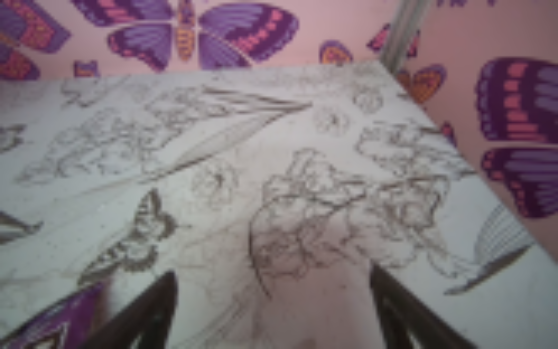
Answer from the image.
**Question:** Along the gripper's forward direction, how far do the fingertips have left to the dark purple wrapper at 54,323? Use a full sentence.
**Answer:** Only counting the approach direction, the dark purple wrapper at 54,323 is forward of the fingertip plane by 12 mm.

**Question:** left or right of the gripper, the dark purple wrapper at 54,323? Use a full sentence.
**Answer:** In this image, the dark purple wrapper at 54,323 sits on the gripper's left.

